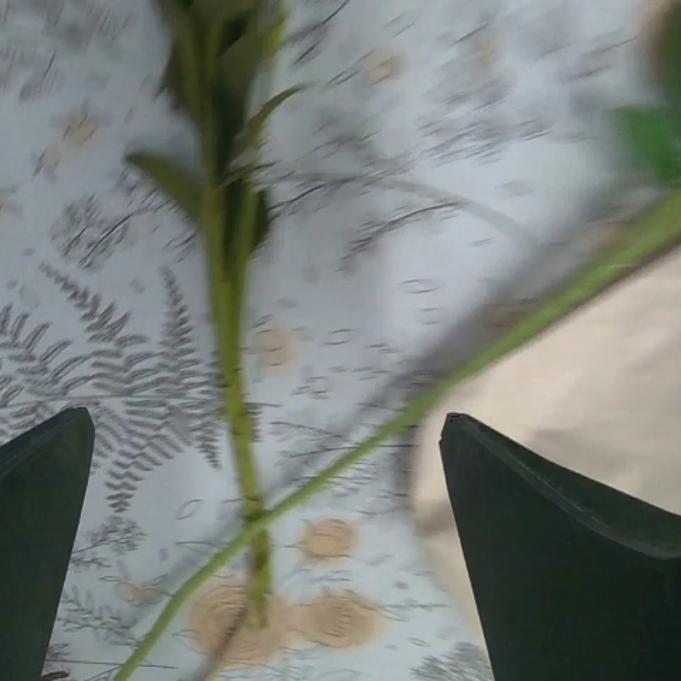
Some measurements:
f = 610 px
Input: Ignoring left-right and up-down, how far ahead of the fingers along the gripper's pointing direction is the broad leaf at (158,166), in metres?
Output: 0.091 metres
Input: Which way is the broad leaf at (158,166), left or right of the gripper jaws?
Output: Left
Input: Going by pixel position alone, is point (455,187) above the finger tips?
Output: Yes
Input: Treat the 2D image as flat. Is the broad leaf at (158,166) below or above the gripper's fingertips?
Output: Above
